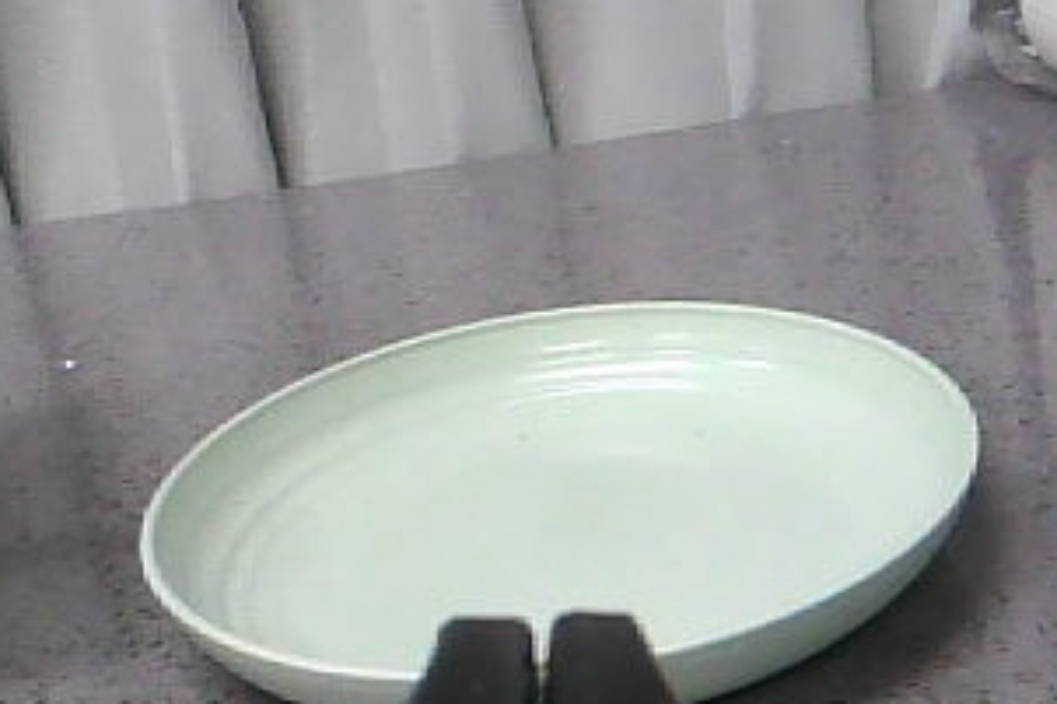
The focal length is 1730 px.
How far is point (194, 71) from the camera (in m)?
0.793
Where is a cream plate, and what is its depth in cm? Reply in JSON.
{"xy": [733, 478], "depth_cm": 44.3}
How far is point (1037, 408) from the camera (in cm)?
47.5
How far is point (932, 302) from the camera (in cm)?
56.3
